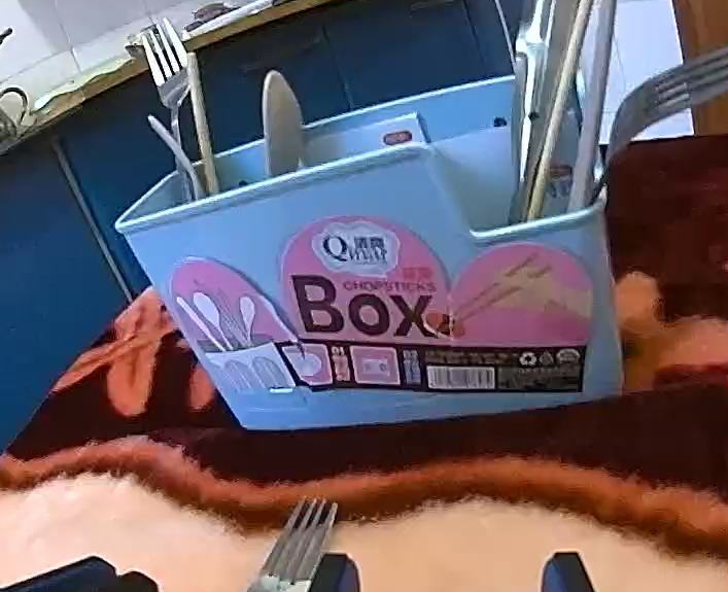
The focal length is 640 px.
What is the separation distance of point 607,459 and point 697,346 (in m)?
0.088

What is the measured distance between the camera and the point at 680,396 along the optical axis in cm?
21.2

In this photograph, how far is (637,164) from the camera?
1.429 feet

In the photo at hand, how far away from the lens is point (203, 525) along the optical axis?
24.2 centimetres

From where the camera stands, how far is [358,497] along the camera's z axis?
226 mm

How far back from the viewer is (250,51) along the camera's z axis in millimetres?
887

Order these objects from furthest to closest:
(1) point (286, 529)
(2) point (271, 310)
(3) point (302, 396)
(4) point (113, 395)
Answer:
(4) point (113, 395), (3) point (302, 396), (2) point (271, 310), (1) point (286, 529)

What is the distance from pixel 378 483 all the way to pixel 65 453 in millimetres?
223

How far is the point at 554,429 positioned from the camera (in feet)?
0.729

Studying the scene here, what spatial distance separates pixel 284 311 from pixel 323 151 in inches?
2.89

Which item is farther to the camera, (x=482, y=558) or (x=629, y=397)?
(x=629, y=397)

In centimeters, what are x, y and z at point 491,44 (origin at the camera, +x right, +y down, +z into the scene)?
(25.1, -54.1, 124.7)

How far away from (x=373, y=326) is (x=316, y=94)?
2.697 ft

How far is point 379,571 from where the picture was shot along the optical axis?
0.192m

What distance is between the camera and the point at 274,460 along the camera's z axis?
0.265m

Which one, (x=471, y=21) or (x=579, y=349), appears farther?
(x=471, y=21)

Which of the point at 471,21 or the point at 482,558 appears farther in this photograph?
the point at 471,21

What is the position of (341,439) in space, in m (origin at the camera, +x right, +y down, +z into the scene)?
(-0.010, 0.060, 0.264)

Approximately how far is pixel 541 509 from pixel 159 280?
179mm

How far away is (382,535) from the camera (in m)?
0.205

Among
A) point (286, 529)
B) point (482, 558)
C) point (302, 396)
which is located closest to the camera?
point (482, 558)

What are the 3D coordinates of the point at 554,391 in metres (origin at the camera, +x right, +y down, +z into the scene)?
(0.074, 0.036, 0.235)

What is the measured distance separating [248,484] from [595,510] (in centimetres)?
14.5
